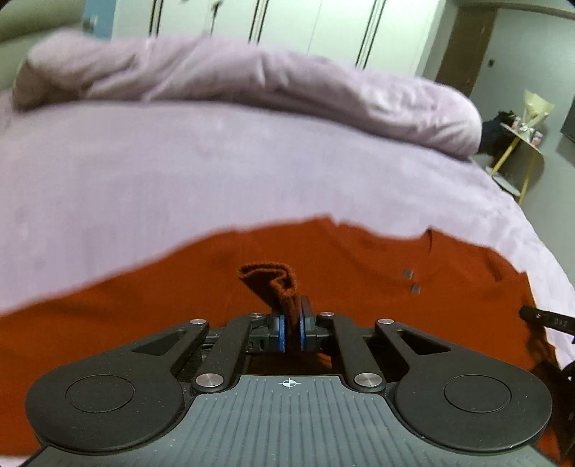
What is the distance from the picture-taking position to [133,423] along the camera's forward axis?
4.0 cm

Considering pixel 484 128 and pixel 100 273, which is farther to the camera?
pixel 484 128

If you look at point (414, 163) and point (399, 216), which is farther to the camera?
point (414, 163)

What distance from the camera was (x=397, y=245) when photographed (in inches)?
11.93

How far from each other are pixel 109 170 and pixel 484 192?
800mm

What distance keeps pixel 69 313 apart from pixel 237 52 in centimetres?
67.6

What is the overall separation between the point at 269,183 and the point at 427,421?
34.4cm

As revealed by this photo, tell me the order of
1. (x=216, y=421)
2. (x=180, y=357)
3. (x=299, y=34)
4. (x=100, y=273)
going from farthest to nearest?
1. (x=299, y=34)
2. (x=100, y=273)
3. (x=180, y=357)
4. (x=216, y=421)

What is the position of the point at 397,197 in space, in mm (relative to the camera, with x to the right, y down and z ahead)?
(179, -64, 408)

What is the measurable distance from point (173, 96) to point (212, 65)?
12.9 centimetres

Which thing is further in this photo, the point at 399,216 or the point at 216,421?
the point at 399,216

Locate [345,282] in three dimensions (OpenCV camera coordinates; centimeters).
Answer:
(5.4, 4.2, 24.4)

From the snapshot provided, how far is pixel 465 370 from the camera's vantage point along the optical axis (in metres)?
0.056

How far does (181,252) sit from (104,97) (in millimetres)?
644

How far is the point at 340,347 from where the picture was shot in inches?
3.07

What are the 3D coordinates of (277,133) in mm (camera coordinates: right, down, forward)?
(-18, -206, 510)

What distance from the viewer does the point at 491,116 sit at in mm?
1871

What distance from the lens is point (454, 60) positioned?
7.655 ft

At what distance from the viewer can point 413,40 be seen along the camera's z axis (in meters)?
1.416

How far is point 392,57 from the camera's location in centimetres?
154.1

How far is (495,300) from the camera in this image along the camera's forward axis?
0.257 metres

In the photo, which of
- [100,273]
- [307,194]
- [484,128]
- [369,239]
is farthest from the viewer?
[484,128]

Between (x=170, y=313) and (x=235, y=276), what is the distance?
6.6cm
